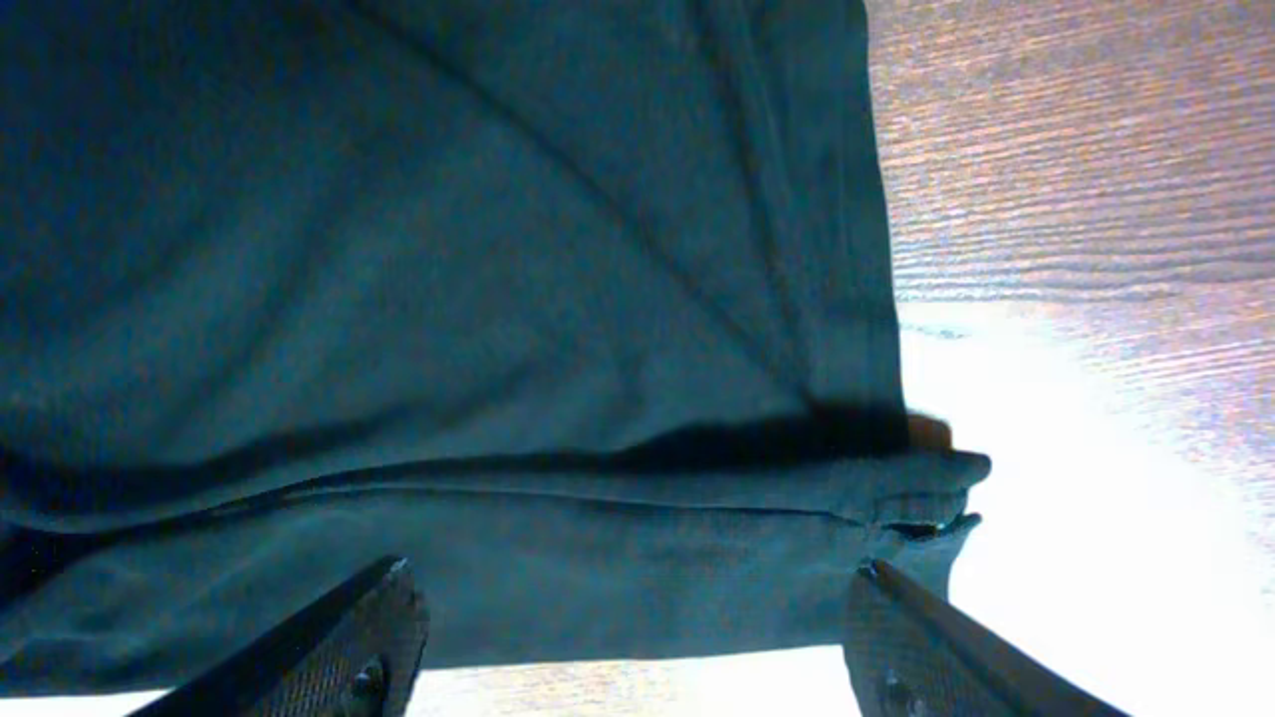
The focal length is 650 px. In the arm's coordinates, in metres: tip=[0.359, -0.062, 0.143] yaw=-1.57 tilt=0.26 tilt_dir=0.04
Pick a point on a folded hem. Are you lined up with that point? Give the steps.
Folded hem: pixel (596, 538)
Where the gripper would land: (637, 384)
Error right in the picture ≈ -0.015 m
Error up in the picture ≈ -0.059 m
Picture right, in the arm's axes = (cos(yaw), sin(yaw)) = (cos(-1.57), sin(-1.57)) = (0.001, -1.000)
Picture up, in the arm's axes = (-sin(yaw), cos(yaw)) = (1.000, 0.001)
Move = error right × picture right + error up × picture up = -0.015 × (0.001, -1.000) + (-0.059) × (1.000, 0.001) = (-0.059, 0.015) m
Target = tip + move = (0.359, -0.062) + (-0.059, 0.015) = (0.300, -0.047) m
Distance to move = √((-0.059)² + 0.015²) = 0.061 m
Lined up (within 0.02 m)? 0.061 ≥ 0.02, so no
